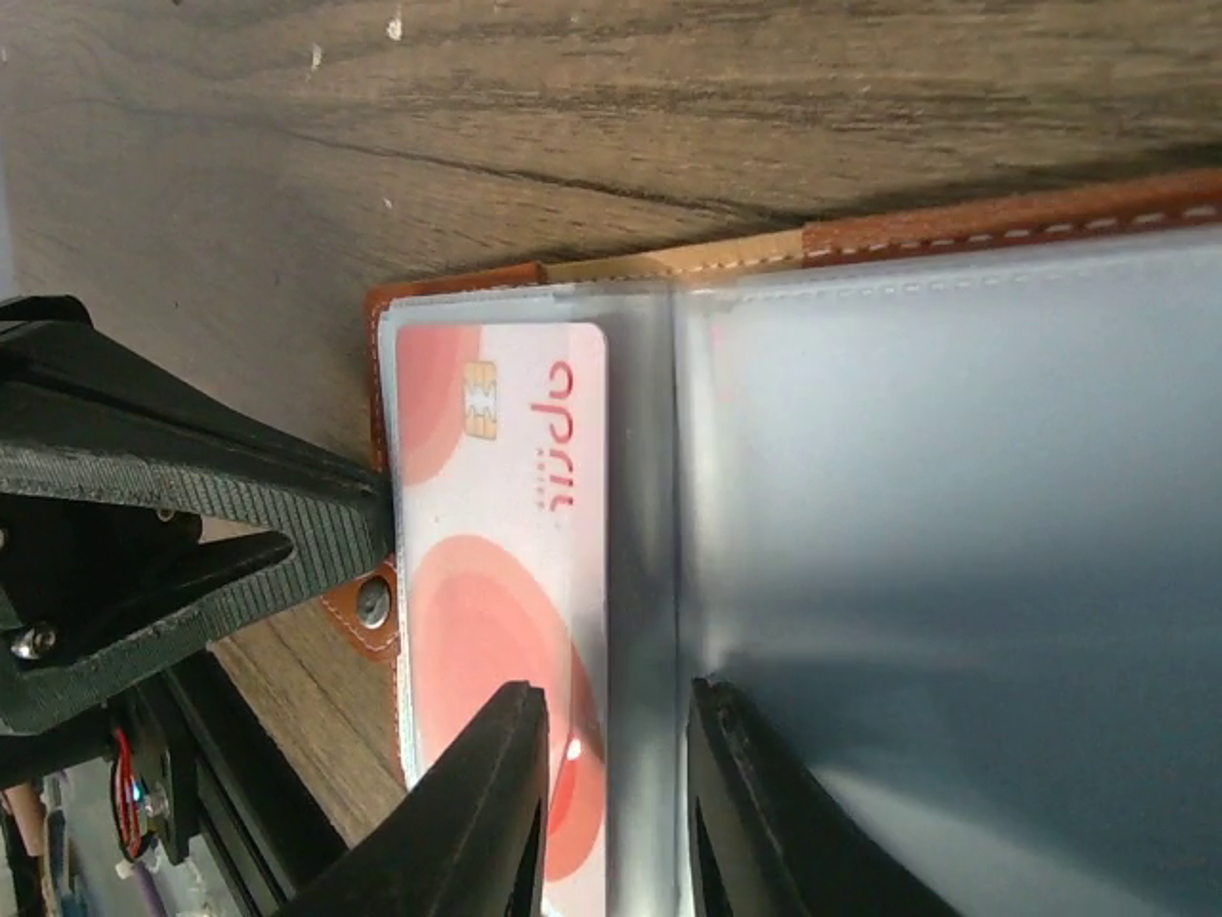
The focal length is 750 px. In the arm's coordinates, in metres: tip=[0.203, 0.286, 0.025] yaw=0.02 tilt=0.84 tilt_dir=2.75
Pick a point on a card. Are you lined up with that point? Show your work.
Card: pixel (499, 405)
Spot straight below the gripper: (636, 719)
Gap right in the picture ≈ -0.025 m
Gap up in the picture ≈ 0.041 m
Picture right, in the arm's axes = (cos(yaw), sin(yaw)) = (cos(0.02), sin(0.02)) = (1.000, 0.020)
Picture up, in the arm's axes = (-sin(yaw), cos(yaw)) = (-0.020, 1.000)
Move = gap right × picture right + gap up × picture up = -0.025 × (1.000, 0.020) + 0.041 × (-0.020, 1.000) = (-0.026, 0.041) m
Target = tip + move = (0.203, 0.286) + (-0.026, 0.041) = (0.177, 0.327) m
Length of the move = √((-0.026)² + 0.041²) = 0.049 m
Lined up (within 0.02 m)? 0.049 ≥ 0.02, so no
